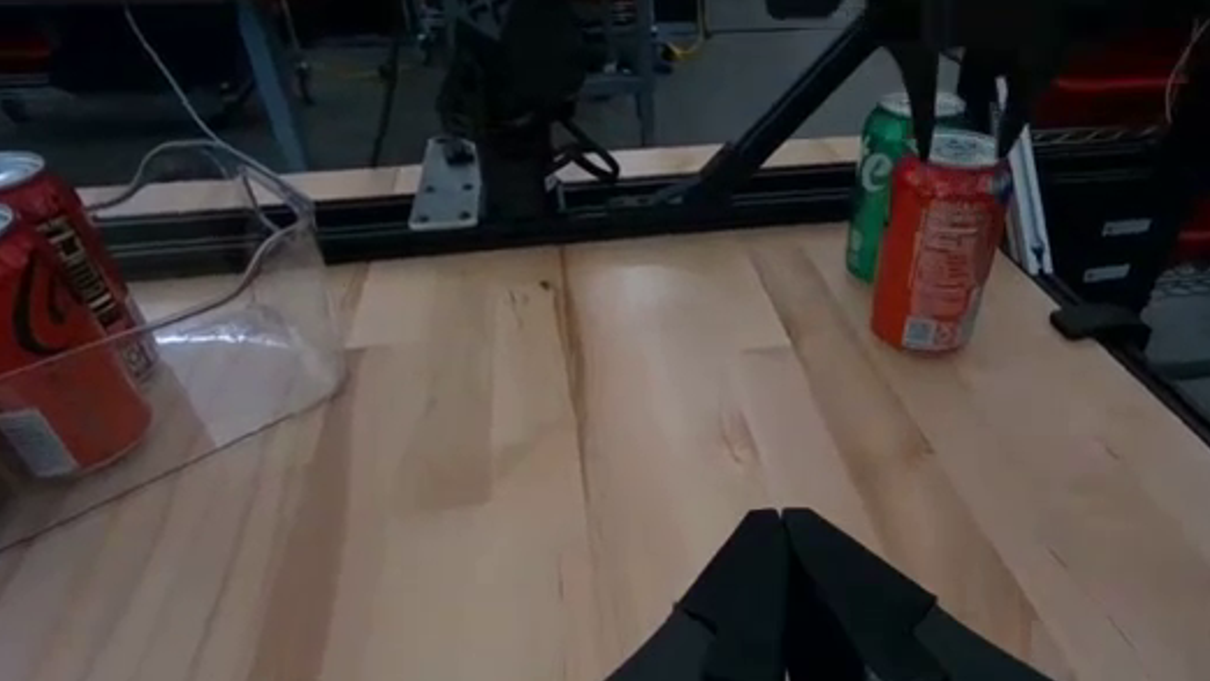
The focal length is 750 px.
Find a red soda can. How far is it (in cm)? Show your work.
Location: (953, 188)
Edge pixels: (922, 350), (961, 131)
Size in the image = √((961 - 922)² + (350 - 131)²) = 222 px
Physical size ≈ 12.5 cm
Distance from the camera = focal length · physical size / size in the image = 750 · 12.5 / 222 = 42.2 cm
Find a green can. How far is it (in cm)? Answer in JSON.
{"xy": [886, 128], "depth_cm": 45.8}
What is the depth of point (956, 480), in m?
0.385
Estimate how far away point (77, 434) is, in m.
0.348
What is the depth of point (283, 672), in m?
0.299
